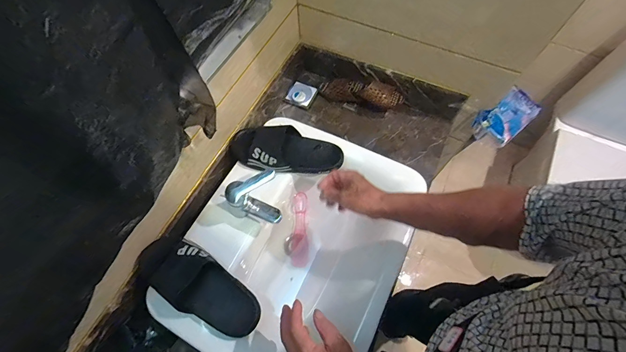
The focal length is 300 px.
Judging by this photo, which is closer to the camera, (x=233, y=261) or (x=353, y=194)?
(x=353, y=194)

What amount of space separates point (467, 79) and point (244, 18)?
1.906 ft

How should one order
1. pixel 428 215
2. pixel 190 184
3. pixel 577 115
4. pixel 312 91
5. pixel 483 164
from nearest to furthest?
pixel 428 215 → pixel 190 184 → pixel 312 91 → pixel 577 115 → pixel 483 164

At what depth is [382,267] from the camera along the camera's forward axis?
700 mm

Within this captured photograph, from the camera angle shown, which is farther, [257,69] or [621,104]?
[621,104]

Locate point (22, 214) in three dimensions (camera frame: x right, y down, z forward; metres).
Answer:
(-0.336, 0.045, 0.343)

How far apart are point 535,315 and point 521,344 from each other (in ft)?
0.092

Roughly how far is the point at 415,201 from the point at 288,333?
28.5 centimetres

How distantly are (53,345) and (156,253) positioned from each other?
0.196 meters

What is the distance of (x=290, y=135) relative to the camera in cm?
72.3

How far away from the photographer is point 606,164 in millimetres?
1173

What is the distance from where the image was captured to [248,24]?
610 mm

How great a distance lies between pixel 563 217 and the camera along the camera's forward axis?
32.6cm

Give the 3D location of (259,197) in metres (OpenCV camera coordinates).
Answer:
(-0.125, 0.051, 0.698)

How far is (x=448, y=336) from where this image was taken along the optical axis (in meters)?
0.374

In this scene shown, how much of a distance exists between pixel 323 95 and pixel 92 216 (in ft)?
2.361

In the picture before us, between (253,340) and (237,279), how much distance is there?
0.390 feet

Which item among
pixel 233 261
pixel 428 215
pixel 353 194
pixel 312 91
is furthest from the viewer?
pixel 312 91

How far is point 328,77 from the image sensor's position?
101.1 cm

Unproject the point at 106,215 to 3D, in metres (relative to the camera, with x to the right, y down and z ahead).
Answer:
(-0.300, 0.057, 0.431)

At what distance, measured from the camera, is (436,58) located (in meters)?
0.777

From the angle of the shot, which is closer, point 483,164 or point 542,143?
point 542,143

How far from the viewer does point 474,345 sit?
321mm
